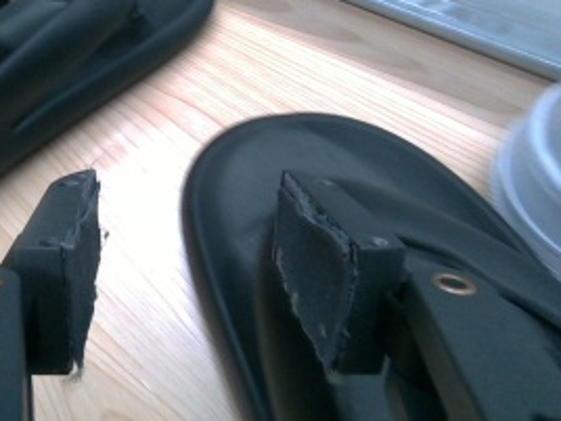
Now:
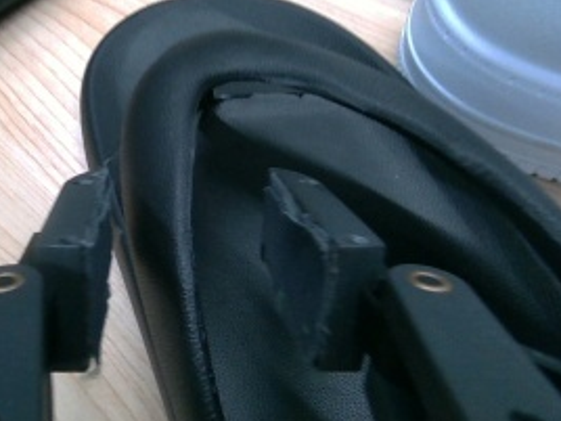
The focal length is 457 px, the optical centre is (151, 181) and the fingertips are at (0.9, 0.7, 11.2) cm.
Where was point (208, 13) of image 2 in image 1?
[302, 133]
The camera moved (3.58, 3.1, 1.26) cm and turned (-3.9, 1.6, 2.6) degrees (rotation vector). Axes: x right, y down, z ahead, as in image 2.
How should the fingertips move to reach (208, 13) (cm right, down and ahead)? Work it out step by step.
Same point in image 1: (302, 133)
Lens distortion: small
With the camera's turn undone = (302, 133) rotated by (3.9, -1.6, -2.6) degrees = (286, 95)
Disparity in y = 95 - 13 = 82 px
Pixels from centre = 95 - 181 = -86 px
Depth = (focal length * move down - pixels from centre * move ahead) / disparity = (457 * 3.1 - (-86) * 1.26) / 82 = (1416.7 - (-108.36)) / 82 = 1525.06 / 82 = 18.6 cm
Right of the camera = (x - centre x) * depth / focal length = (208 - 151) * 18.6 / 457 = 2.3 cm
Down from the camera = (y - centre y) * depth / focal length = (13 - 181) * 18.6 / 457 = -6.8 cm
From the fingertips = (right, down, depth) - fingertips = (2.3, -6.8, 18.6) - (0.9, 0.7, 11.2) = (1.4, -7.5, 7.4) cm
Between the fingers? no
